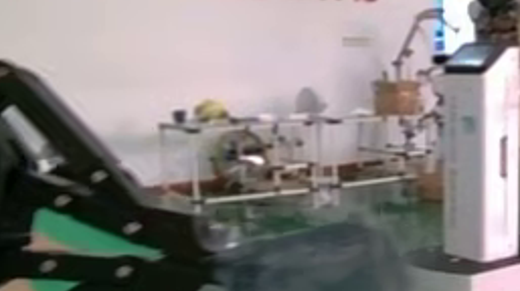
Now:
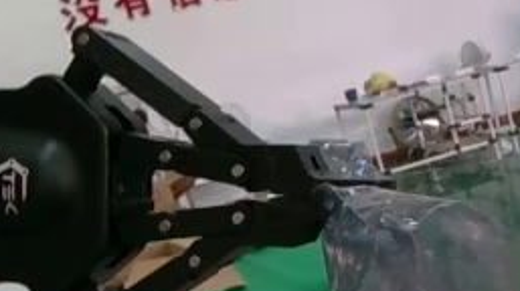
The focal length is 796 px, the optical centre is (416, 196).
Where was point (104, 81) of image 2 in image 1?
[6, 114]
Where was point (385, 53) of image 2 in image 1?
[220, 81]
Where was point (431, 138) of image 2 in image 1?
[252, 175]
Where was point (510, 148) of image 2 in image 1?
[329, 200]
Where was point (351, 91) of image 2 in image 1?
[179, 113]
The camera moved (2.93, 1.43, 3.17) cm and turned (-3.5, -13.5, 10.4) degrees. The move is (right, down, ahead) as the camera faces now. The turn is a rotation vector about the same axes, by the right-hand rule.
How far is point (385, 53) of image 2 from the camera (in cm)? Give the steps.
In image 1: (220, 81)
Lens distortion: small
Without the rotation = (220, 81) rotated by (3.5, 13.5, -10.4) degrees = (388, 55)
Shift in x = 388 - 385 = 3 px, too small to triangulate
Depth ≈ 598.8 cm
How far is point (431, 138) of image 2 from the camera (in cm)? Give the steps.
In image 1: (252, 175)
Lens distortion: small
Without the rotation = (252, 175) rotated by (3.5, 13.5, -10.4) degrees = (435, 140)
Shift in x = 435 - 431 = 4 px, too small to triangulate
Depth ≈ 582.5 cm
